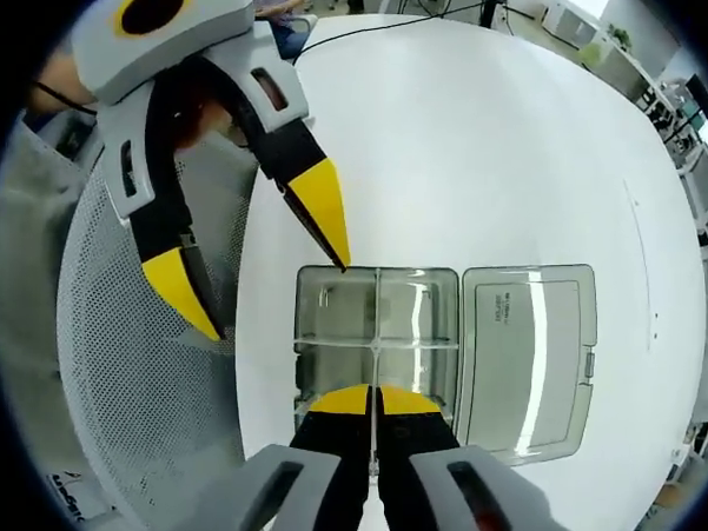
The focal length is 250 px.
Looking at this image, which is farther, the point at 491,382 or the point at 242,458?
the point at 242,458

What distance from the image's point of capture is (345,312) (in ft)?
0.700

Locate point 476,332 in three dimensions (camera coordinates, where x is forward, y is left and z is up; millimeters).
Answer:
(166, -92, -50)

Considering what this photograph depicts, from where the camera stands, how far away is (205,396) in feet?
0.661

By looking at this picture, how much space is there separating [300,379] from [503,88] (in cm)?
47.3

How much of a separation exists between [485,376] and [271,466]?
0.550ft

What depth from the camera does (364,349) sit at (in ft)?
0.672

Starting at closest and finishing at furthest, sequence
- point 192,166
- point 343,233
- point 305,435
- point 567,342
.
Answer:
point 305,435 → point 343,233 → point 567,342 → point 192,166

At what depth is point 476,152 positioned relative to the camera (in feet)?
0.792

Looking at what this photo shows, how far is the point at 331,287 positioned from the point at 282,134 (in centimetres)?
15.0

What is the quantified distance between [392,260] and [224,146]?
0.713 feet

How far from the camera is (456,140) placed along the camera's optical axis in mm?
247

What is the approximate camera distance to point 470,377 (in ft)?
0.524

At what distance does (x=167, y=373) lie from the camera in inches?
6.91

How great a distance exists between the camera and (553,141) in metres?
0.240

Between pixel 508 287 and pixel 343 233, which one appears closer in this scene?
pixel 343 233

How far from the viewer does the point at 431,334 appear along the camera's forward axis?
7.94 inches

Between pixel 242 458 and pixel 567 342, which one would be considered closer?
pixel 567 342

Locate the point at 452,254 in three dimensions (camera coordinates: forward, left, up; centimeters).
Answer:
(21.7, -9.1, 1.0)

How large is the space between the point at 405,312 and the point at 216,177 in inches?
9.31

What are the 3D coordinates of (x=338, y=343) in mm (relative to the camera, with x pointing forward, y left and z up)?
(208, 14, -67)

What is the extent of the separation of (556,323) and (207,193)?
34.3 cm

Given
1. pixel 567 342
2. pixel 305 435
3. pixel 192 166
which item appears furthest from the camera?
pixel 192 166
